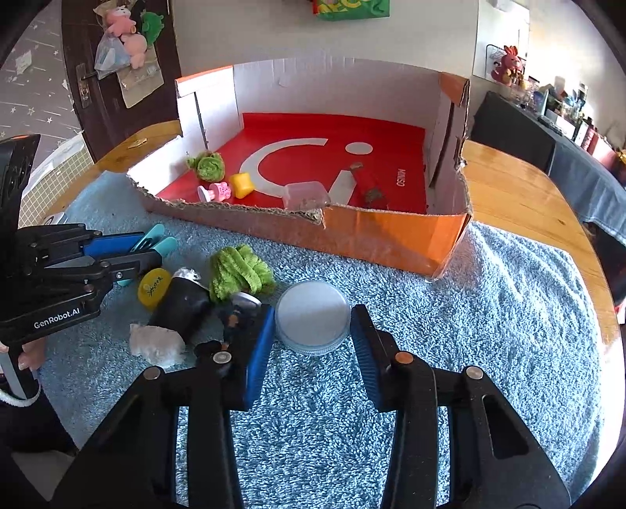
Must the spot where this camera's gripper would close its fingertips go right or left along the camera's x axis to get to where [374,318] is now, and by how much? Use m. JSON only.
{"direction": "right", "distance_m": 0.034}

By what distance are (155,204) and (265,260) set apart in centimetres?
12.3

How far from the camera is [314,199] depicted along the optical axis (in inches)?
6.74

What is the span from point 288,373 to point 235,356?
0.144 ft

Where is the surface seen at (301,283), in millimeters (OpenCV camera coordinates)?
(-5, 18, 126)

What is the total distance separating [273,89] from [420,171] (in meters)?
0.22

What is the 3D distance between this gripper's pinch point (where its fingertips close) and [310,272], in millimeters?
30

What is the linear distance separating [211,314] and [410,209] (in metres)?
0.16

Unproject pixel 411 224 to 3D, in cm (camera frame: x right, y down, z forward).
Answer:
(4.7, -1.2, 10.7)

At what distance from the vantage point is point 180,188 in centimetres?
22.0

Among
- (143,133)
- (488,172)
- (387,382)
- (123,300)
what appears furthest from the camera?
(143,133)

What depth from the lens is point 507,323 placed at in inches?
4.46

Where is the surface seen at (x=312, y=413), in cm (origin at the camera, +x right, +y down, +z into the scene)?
(0.1, 7.7, 9.6)

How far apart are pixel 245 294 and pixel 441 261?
0.370ft

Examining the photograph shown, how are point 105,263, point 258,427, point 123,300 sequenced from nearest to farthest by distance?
point 258,427 < point 105,263 < point 123,300

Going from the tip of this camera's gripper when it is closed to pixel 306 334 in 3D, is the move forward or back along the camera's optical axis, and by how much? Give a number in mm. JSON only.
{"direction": "back", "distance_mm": 19}

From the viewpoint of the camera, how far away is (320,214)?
0.11 metres

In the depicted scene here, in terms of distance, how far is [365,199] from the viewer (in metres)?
0.17

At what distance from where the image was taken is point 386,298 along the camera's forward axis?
13.5 centimetres

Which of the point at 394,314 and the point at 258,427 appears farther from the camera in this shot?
the point at 394,314

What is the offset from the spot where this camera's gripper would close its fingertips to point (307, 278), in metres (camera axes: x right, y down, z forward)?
(-0.003, -0.019, 0.017)

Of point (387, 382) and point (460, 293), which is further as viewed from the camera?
point (460, 293)

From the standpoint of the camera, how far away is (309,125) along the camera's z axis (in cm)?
29.0

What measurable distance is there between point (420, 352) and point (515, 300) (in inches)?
3.50

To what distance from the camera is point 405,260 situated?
13.6 cm

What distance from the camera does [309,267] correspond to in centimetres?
15.2
